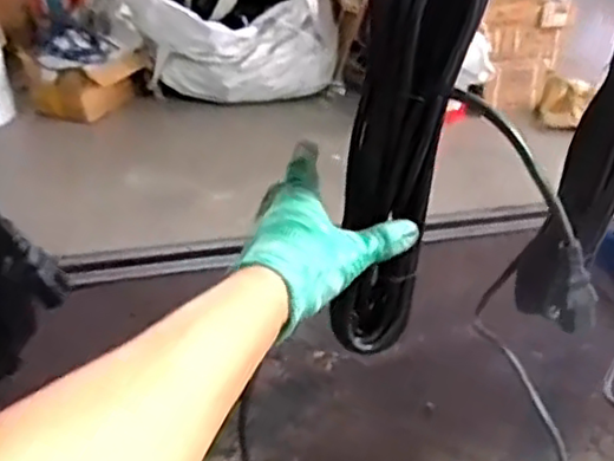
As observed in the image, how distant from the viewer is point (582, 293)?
0.490 metres

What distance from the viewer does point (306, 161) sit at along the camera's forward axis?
1.995 ft

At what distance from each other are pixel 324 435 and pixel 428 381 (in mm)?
189

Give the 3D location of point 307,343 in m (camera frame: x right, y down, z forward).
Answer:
(0.005, 0.176, 1.178)

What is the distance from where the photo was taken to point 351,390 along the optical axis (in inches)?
43.85

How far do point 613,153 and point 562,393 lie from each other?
2.295 ft

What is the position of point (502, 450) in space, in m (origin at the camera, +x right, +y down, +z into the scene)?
(0.270, 0.303, 0.995)

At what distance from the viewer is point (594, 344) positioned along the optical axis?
1.185 meters

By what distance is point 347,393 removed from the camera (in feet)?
3.637

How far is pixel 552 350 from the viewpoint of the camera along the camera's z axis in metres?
1.199

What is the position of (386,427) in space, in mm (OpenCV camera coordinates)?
(115, 280, 1056)

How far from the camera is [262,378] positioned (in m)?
1.106

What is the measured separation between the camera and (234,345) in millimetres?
453

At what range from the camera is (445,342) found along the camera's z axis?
3.795 ft
